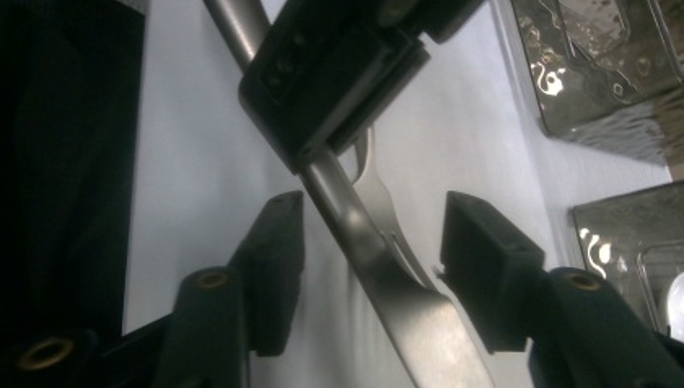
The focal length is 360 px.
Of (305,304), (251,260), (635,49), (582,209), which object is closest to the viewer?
(251,260)

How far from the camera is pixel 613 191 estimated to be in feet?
0.946

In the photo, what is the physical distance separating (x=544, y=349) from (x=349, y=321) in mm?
74

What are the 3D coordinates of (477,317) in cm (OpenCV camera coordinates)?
(3.1, 2.8, 8.2)

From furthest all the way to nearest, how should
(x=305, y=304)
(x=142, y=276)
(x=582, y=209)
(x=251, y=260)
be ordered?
(x=582, y=209) → (x=305, y=304) → (x=142, y=276) → (x=251, y=260)

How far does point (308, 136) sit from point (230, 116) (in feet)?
0.192

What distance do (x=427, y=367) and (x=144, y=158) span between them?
0.316 feet

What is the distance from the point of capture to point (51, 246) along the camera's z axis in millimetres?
124

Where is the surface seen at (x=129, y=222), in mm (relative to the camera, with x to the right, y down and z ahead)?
(-61, 8, 100)

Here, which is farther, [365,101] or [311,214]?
[311,214]

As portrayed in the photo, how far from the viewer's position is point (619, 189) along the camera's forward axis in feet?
0.970

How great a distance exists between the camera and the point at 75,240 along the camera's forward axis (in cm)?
12.8

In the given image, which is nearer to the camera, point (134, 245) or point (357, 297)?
point (134, 245)

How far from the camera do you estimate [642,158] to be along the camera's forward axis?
33.1 centimetres

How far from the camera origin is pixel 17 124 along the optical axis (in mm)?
128

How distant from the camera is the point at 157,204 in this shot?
10.5 cm

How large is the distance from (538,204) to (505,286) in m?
0.174

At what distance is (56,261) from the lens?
0.124 m

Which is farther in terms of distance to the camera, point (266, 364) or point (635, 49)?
point (635, 49)

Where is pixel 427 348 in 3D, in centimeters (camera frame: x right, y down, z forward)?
(1.8, 3.2, 7.4)

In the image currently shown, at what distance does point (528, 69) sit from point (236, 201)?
239mm

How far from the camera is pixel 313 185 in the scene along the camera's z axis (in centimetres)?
9.1

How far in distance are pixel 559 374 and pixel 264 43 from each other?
85 millimetres
